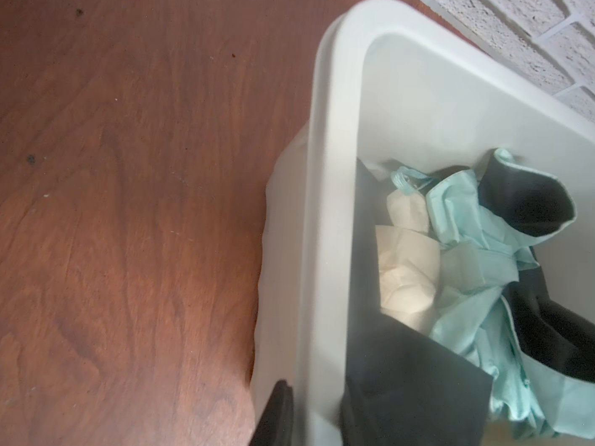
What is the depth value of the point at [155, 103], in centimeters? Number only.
20.3

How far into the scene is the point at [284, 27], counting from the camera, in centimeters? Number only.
24.7

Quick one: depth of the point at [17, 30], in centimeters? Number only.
17.8

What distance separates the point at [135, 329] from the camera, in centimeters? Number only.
18.8

